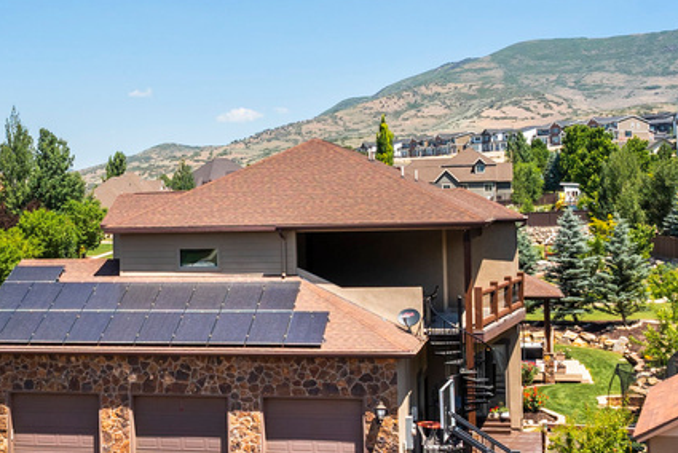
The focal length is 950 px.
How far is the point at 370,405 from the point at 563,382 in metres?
18.8

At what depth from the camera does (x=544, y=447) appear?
25.9 metres

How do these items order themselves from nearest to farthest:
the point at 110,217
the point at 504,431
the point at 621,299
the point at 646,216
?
1. the point at 110,217
2. the point at 504,431
3. the point at 621,299
4. the point at 646,216

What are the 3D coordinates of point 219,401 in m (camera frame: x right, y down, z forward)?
(-2.60, 3.77, 20.46)

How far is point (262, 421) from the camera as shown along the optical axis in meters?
20.4

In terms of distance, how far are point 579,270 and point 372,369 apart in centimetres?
3317

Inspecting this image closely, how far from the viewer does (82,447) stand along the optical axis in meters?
20.9

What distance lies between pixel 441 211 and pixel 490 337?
400 centimetres

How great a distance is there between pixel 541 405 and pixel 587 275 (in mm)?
19861

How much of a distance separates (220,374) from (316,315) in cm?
243

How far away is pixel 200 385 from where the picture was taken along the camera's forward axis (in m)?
20.4

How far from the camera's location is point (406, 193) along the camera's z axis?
24.0m

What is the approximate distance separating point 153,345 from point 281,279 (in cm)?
406

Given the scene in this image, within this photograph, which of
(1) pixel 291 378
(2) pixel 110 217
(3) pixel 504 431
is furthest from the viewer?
(3) pixel 504 431

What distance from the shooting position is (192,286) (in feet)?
74.3

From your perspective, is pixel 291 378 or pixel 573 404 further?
pixel 573 404

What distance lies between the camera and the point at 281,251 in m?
23.6

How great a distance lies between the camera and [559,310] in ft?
170

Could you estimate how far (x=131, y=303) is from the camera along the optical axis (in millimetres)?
21901

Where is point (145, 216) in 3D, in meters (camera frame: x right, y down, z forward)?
(-5.02, -0.26, 24.37)

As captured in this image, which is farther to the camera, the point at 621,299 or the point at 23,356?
the point at 621,299

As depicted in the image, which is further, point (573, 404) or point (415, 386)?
point (573, 404)

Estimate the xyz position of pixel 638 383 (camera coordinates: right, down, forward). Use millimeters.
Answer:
(10163, 5457, 35478)
